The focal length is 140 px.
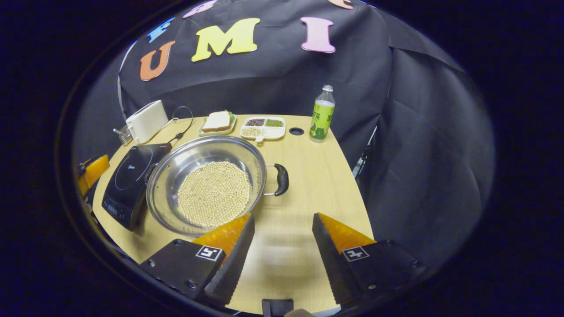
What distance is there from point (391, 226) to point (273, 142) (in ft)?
2.728

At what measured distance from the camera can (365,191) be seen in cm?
84.7

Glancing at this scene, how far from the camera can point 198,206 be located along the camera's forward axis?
249 millimetres

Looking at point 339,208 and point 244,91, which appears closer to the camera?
point 339,208

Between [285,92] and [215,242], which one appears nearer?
[215,242]

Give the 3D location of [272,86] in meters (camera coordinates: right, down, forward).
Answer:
(-0.057, -0.431, 0.616)

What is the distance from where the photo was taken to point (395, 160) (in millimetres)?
567

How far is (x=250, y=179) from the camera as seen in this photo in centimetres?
30.2

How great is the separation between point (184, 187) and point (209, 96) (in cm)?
60.9

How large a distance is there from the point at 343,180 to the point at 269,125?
1.154ft

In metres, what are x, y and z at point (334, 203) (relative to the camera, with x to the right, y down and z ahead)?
(0.115, 0.106, 0.291)

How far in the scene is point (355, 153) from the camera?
3.026 ft

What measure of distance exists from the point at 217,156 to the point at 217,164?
2.7 centimetres

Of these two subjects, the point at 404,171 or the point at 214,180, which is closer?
the point at 214,180

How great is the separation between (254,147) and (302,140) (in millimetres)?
217

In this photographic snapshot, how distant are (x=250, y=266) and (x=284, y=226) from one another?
0.112 m

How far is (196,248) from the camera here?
2.46 inches

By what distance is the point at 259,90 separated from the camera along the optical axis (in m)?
0.633

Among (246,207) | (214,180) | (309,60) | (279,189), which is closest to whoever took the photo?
(279,189)

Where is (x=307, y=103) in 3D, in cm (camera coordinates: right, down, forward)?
(12.9, -35.1, 68.3)

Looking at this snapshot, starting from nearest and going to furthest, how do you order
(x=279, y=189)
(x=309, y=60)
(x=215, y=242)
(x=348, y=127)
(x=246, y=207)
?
1. (x=215, y=242)
2. (x=279, y=189)
3. (x=246, y=207)
4. (x=309, y=60)
5. (x=348, y=127)

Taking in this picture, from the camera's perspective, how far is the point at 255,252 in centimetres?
20.2

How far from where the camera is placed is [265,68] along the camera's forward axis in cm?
54.6
